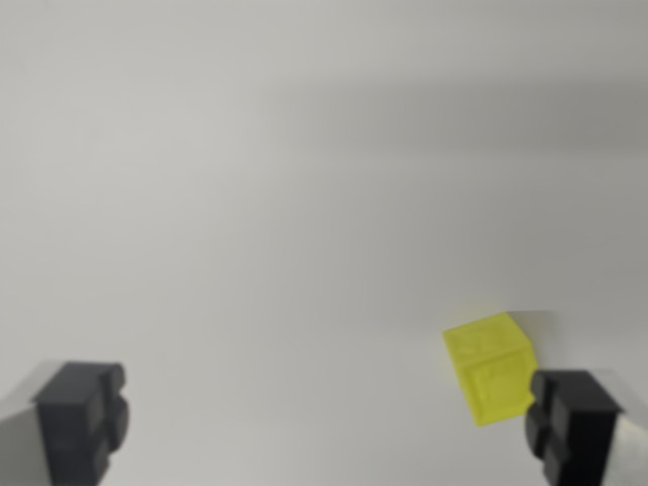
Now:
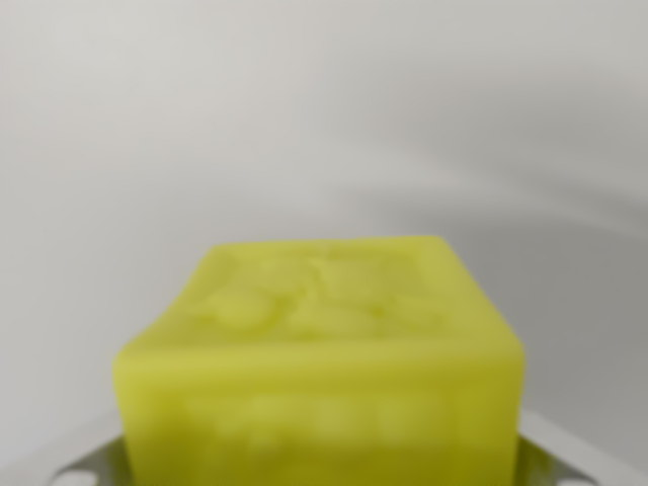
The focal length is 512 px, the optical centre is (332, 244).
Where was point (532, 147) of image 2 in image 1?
[583, 278]
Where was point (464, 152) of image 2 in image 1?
[547, 291]
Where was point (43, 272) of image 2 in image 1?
[343, 409]
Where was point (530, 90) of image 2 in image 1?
[573, 253]
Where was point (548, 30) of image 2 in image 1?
[573, 224]
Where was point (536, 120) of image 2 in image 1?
[581, 266]
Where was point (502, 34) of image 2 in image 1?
[550, 233]
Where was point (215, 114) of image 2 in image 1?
[413, 310]
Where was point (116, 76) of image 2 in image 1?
[362, 307]
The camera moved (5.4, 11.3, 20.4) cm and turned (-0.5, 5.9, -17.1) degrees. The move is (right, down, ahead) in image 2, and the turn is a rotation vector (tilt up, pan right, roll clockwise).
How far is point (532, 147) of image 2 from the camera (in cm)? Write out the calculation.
Same point in image 1: (583, 278)
Lens distortion: small
With the camera's turn undone = (583, 278) rotated by (0.5, -5.9, 17.1) degrees = (502, 334)
Disparity in y = 334 − 147 = 187 px
Pixels from centre = 334 − 244 = 90 px
Depth = (focal length × move down − pixels from centre × move ahead) / disparity = (512 × 11.3 − 90 × 20.4) / 187 = (5785.6 − 1836) / 187 = 3949.6 / 187 = 21.1 cm
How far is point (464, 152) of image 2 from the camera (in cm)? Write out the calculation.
Same point in image 1: (547, 291)
Lens distortion: small
With the camera's turn undone = (547, 291) rotated by (0.5, -5.9, 17.1) degrees = (466, 336)
Disparity in y = 336 − 152 = 184 px
Pixels from centre = 336 − 244 = 92 px
Depth = (focal length × move down − pixels from centre × move ahead) / disparity = (512 × 11.3 − 92 × 20.4) / 184 = (5785.6 − 1876.8) / 184 = 3908.8 / 184 = 21.2 cm
